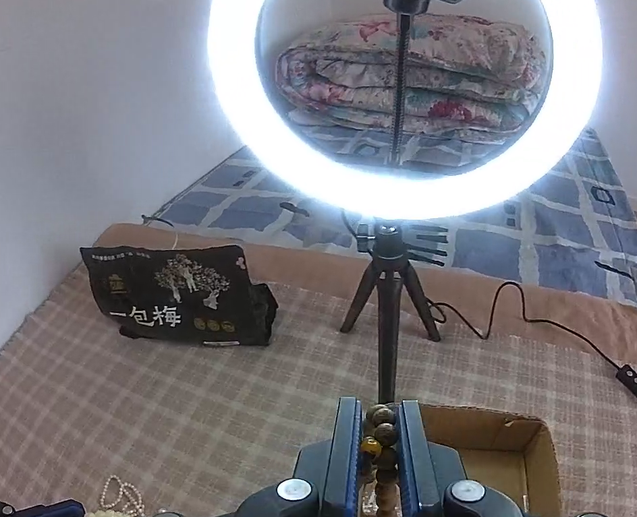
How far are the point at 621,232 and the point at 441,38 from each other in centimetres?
62.7

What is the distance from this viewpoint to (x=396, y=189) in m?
0.304

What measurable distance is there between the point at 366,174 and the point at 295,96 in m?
0.915

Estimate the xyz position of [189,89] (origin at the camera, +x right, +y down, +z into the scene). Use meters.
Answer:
(-0.304, -0.392, 0.871)

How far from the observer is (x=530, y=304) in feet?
1.682

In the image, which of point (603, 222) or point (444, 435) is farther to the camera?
point (603, 222)

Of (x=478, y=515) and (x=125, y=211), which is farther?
(x=125, y=211)

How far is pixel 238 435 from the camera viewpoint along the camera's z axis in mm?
400

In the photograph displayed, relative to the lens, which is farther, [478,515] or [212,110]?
[212,110]

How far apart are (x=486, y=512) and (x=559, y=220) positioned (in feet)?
2.613

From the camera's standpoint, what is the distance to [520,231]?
68.5cm

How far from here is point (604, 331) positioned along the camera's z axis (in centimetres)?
45.5

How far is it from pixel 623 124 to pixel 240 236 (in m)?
1.422

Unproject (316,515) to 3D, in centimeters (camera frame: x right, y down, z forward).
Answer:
(-0.2, 5.0, 7.1)

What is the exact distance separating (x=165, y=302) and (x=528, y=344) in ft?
1.473

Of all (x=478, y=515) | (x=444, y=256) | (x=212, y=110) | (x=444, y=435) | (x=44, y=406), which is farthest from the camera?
(x=212, y=110)

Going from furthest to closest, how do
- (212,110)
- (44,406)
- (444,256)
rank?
(212,110) → (444,256) → (44,406)

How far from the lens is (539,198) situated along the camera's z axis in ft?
2.587

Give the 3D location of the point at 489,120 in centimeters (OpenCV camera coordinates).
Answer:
(43.7, -37.6, 98.7)

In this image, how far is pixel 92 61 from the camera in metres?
0.607

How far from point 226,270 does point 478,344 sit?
1.012 feet

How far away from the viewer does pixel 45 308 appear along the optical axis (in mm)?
591

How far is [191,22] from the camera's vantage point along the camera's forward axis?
80.5cm
